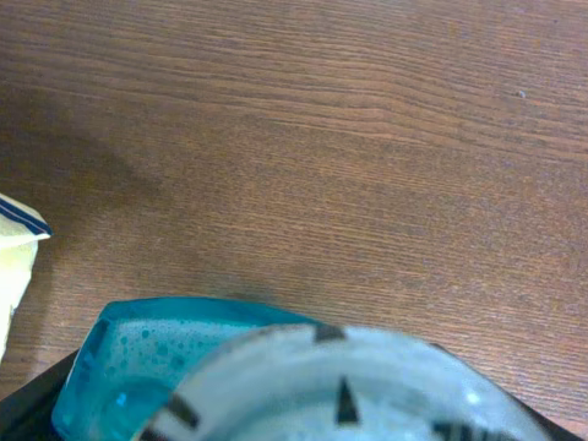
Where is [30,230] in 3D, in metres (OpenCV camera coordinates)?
(-0.105, 0.004, 0.150)

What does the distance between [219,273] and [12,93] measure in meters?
0.15

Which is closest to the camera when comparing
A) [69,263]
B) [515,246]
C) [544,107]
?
[69,263]

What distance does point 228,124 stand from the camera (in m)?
0.21

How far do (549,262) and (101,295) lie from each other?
0.744 feet

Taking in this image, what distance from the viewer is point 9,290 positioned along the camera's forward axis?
16.9 centimetres

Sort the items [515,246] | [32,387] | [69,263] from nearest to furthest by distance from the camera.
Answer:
[32,387] < [69,263] < [515,246]

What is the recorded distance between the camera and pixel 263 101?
21.9cm

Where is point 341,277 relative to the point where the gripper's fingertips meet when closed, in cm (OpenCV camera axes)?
(3.1, -0.6, 10.6)

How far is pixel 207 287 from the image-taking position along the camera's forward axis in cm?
19.3

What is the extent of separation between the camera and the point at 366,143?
8.62 inches

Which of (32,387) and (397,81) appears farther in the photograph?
(397,81)

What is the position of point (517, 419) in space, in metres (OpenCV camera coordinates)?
(0.034, 0.031, 0.063)

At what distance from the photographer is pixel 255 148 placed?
21.2 cm

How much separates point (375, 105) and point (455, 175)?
57mm

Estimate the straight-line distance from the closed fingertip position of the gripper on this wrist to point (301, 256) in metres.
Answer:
0.11

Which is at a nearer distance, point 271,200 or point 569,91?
point 271,200

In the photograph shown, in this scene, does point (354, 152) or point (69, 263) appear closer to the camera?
point (69, 263)

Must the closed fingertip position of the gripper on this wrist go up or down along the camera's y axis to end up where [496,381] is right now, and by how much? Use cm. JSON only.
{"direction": "down", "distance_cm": 4.2}

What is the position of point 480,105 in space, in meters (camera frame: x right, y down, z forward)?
(0.104, -0.064, 0.231)

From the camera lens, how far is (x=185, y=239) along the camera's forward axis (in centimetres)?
19.7

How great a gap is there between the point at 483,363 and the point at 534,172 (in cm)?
10.6

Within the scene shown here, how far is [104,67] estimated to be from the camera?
8.43 inches

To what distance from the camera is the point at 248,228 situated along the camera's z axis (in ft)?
0.66

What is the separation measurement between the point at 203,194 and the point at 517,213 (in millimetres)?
165

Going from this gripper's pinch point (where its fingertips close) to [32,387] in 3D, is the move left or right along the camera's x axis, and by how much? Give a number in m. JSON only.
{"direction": "left", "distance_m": 0.039}

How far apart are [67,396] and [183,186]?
144mm
